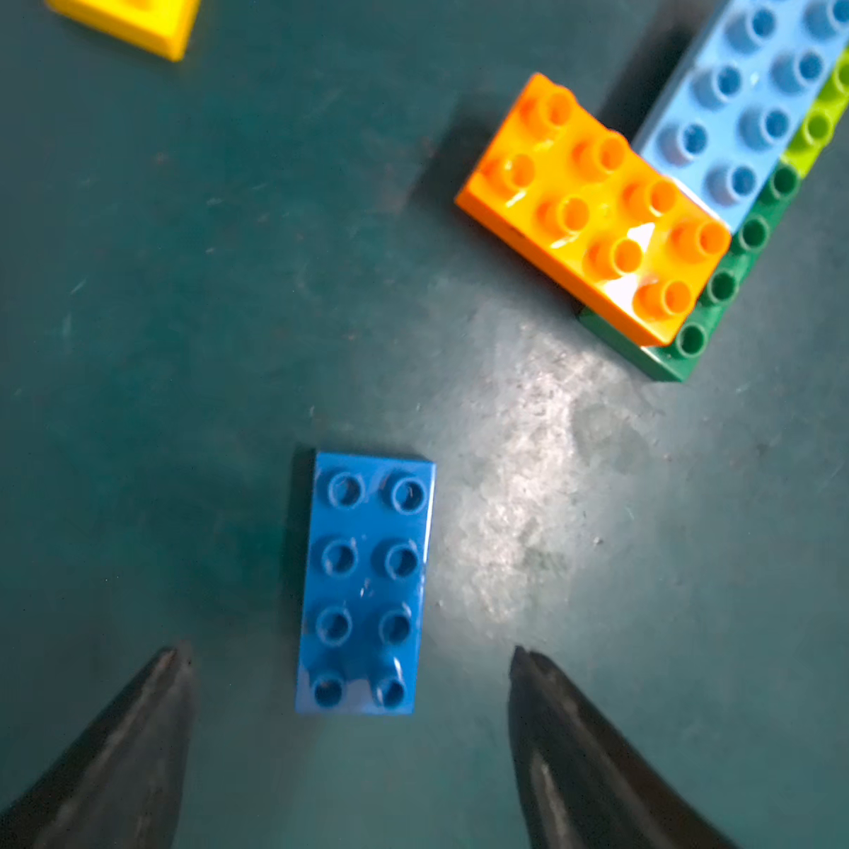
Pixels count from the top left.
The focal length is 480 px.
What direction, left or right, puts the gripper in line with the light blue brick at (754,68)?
right
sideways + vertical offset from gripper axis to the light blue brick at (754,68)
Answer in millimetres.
right 101 mm, up 107 mm
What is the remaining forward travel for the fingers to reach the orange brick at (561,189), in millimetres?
64 mm
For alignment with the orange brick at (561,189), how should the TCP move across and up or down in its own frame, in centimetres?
right 5.0 cm, up 8.2 cm
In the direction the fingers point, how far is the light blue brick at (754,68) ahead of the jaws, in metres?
0.082 m
